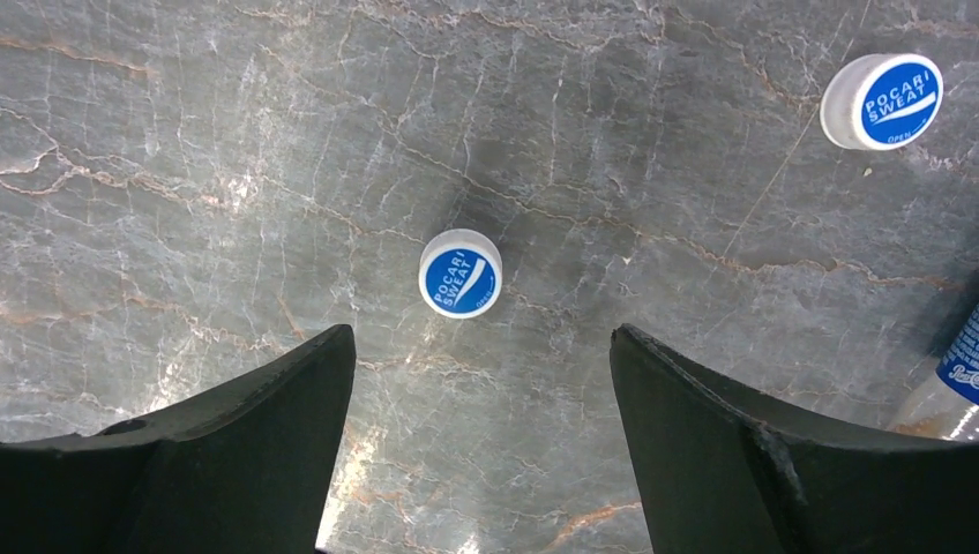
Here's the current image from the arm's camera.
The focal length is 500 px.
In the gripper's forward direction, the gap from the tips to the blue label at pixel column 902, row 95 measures 62 millimetres.
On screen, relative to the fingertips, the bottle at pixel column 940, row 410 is lower.
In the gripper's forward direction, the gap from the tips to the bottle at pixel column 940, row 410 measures 13 millimetres.
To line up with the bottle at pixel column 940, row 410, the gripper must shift right.
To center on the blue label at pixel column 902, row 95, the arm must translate right.
